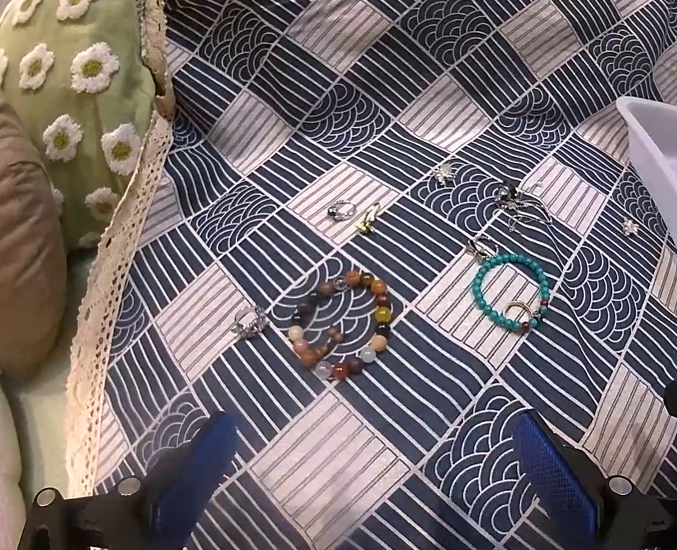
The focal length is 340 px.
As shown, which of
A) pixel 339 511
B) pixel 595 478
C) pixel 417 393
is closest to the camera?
pixel 595 478

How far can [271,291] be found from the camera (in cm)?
25.1

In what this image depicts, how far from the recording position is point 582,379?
172mm

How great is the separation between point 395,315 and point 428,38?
267 mm

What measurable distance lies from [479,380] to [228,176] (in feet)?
1.009

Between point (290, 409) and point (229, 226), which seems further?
point (229, 226)

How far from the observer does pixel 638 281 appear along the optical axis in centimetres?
19.9

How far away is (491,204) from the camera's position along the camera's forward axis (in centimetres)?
26.3

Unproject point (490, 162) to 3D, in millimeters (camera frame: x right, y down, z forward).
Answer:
(139, -109, 289)

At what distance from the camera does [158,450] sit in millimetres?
197

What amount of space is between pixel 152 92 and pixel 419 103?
0.268m

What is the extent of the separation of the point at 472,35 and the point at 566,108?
130 millimetres

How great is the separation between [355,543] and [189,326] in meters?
0.192

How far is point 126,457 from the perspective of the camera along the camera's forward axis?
0.196 meters

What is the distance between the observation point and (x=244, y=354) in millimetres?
226

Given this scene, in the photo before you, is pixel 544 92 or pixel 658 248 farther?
pixel 544 92

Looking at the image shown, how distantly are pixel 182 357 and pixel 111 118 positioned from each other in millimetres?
217

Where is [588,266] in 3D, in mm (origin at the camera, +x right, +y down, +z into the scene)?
(192, -13, 216)

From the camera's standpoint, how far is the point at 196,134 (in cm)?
33.6

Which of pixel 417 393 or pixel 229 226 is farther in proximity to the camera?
pixel 229 226

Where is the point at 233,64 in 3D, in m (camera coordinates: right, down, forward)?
(-0.112, -0.219, 0.295)

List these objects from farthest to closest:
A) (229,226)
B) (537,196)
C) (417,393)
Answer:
(229,226) > (537,196) > (417,393)

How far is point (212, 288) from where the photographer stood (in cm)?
26.2
